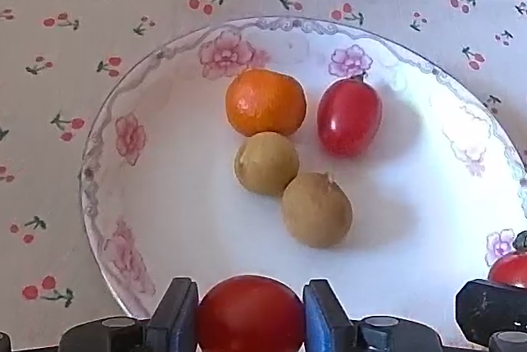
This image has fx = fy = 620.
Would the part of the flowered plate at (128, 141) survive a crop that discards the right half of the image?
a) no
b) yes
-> b)
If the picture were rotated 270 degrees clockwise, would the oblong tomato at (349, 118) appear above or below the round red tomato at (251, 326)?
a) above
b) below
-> a)
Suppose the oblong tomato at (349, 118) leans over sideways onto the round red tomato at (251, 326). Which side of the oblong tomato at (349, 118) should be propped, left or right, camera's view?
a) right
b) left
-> b)
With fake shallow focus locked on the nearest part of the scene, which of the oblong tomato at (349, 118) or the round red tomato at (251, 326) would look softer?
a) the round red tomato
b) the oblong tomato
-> b)
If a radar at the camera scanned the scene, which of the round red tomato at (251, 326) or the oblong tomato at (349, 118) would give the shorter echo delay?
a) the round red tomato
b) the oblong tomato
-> a)
